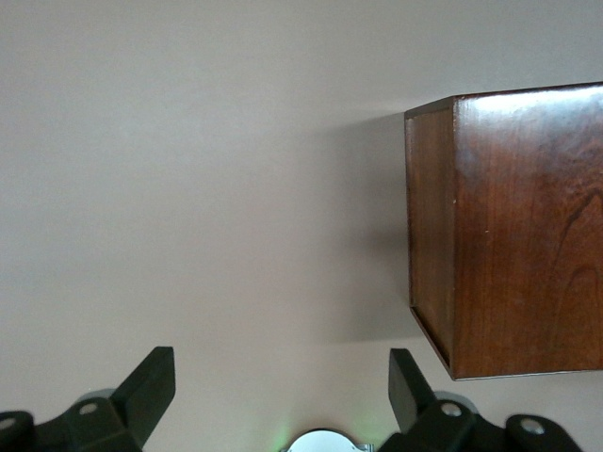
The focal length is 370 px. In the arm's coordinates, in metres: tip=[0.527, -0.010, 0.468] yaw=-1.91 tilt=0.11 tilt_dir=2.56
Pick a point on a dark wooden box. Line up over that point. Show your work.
Dark wooden box: pixel (505, 165)
Where the gripper would land: (305, 212)
Error right in the image ≈ 0.229 m
Error up in the image ≈ 0.081 m
Image right, in the arm's axes = (cos(yaw), sin(yaw)) = (cos(-1.91), sin(-1.91)) = (-0.333, -0.943)
Image up, in the arm's axes = (-sin(yaw), cos(yaw)) = (0.943, -0.333)
Move = error right × image right + error up × image up = 0.229 × (-0.333, -0.943) + 0.081 × (0.943, -0.333) = (0.000, -0.243) m
Goal = tip + move = (0.527, -0.010) + (0.000, -0.243) = (0.527, -0.253) m
Distance to move = √(0.000² + (-0.243)²) = 0.243 m
Lined up before the move (within 0.02 m)? 0.243 ≥ 0.02, so no
